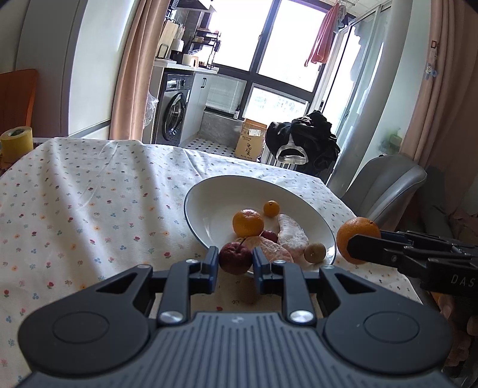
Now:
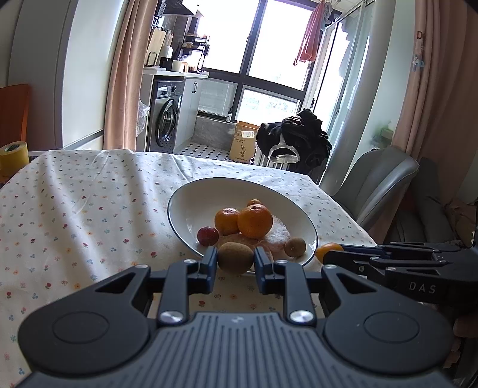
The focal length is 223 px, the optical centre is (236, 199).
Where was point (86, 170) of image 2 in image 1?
[94, 160]
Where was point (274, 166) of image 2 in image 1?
[281, 166]
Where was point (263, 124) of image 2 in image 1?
[272, 123]
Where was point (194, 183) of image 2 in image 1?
[211, 180]
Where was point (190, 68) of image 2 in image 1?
[200, 62]
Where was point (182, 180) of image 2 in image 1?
[195, 175]
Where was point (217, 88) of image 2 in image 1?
[226, 84]
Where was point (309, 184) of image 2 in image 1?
[321, 187]
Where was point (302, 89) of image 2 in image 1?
[311, 90]
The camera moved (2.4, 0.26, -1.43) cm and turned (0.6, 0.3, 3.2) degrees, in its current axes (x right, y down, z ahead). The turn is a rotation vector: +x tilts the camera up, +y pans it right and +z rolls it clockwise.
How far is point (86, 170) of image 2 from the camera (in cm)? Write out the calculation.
Match in image 1: (94, 160)
Lens distortion: too large to triangulate
Depth ~ 35.7 cm
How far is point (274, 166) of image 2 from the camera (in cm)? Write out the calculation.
Match in image 1: (281, 166)
Lens distortion: small
Corrected for the turn = (281, 166) rotated by (-0.6, -0.3, -3.2) degrees = (278, 166)
Shift in x = 278 - 274 = 4 px, too small to triangulate
Depth ~ 133.4 cm
